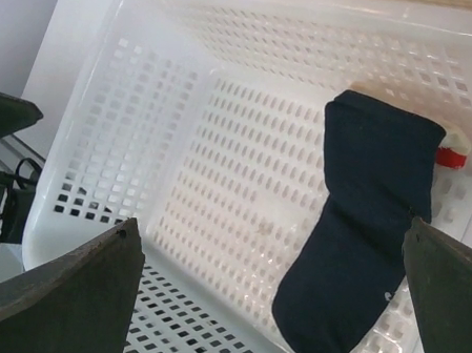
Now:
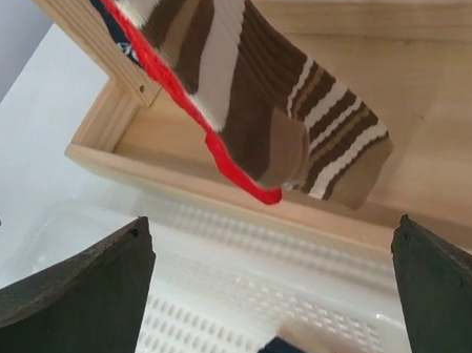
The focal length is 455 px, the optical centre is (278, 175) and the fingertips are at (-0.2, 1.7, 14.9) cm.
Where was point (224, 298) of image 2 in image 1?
[298, 70]
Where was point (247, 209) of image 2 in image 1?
out of view
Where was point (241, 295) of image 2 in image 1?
[312, 56]
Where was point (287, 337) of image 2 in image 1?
[359, 90]
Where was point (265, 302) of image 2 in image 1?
[336, 57]
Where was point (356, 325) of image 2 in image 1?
[436, 58]
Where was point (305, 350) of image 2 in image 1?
[376, 97]
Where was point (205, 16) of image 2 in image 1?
out of view
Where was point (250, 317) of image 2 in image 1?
[326, 89]
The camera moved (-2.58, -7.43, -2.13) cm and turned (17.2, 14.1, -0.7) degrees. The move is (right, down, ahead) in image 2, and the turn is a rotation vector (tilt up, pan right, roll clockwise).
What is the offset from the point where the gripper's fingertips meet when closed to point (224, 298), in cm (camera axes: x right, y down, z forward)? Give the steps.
Match in image 1: (298, 70)
Lens distortion: small
With the camera's turn undone = (298, 70) rotated by (-17.2, -14.1, 0.7) degrees = (185, 208)
Shift in y = 208 - 298 = -90 px
Pixels from centre = 208 - 175 = 33 px
Depth = (focal length × move down - pixels from centre × move ahead) / shift = (455 × (-7.43) - 33 × (-2.13)) / (-90) = (-3380.65 - (-70.29)) / (-90) = -3310.36 / (-90) = 36.8 cm
Right of the camera = (x - centre x) × depth / focal length = (224 - 278) × 36.8 / 455 = -4.4 cm
Down from the camera = (y - centre y) × depth / focal length = (298 - 175) × 36.8 / 455 = 9.9 cm
From the fingertips = (right, down, depth) - fingertips = (-4.4, 9.9, 36.8) - (-0.2, 1.7, 14.9) = (-4.2, 8.2, 21.9) cm
Between the fingers? no
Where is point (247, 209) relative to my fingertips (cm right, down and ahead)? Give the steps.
Match in image 1: out of view, so can't triangulate
Depth by eye ≈ 37.2 cm
Right of the camera = (x - centre x) × depth / focal length = (247 - 278) × 37.2 / 455 = -2.5 cm
Down from the camera = (y - centre y) × depth / focal length = (209 - 175) × 37.2 / 455 = 2.8 cm
From the fingertips = (right, down, depth) - fingertips = (-2.5, 2.8, 37.2) - (-0.2, 1.7, 14.9) = (-2.3, 1.1, 22.3) cm
Between the fingers? no
